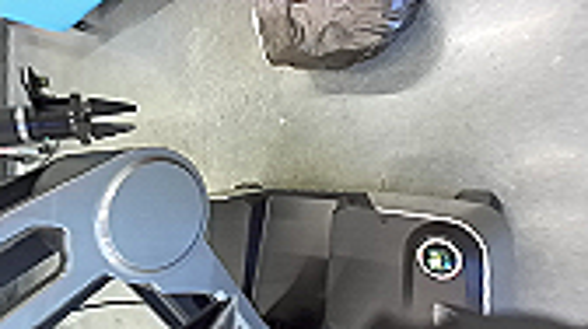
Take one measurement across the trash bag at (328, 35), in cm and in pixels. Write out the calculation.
Actual size ≈ 28.5 cm
Edges: (260, 35), (393, 35)
Size in pixels = 393 - 260 = 133 px
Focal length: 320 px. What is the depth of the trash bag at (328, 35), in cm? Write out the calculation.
Depth = focal length × actual size / size in pixels = 320 × 28.5 / 133 = 68.6 cm
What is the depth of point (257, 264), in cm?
66.1
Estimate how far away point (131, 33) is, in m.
1.479
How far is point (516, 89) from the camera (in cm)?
60.8
